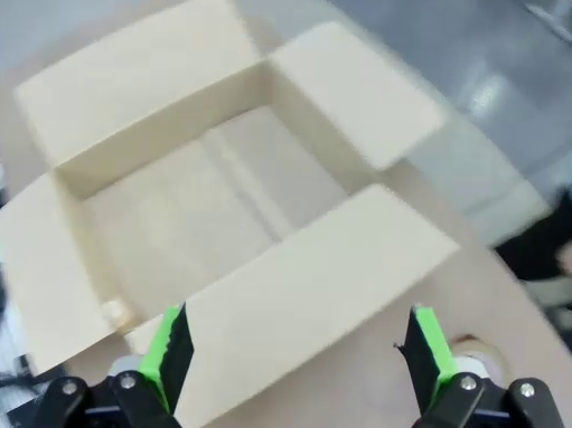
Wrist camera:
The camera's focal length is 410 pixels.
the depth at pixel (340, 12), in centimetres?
210.9
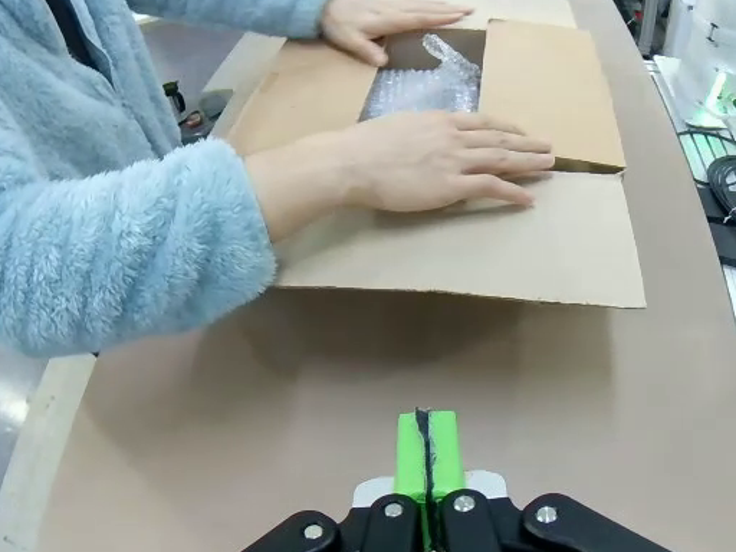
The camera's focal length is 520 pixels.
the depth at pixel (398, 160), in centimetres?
33.2
